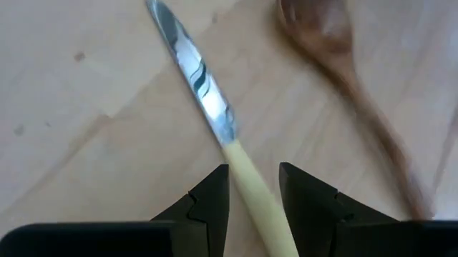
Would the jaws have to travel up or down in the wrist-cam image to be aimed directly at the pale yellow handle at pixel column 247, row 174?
down
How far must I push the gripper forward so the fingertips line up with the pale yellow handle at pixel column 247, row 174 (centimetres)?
approximately 1.8 cm
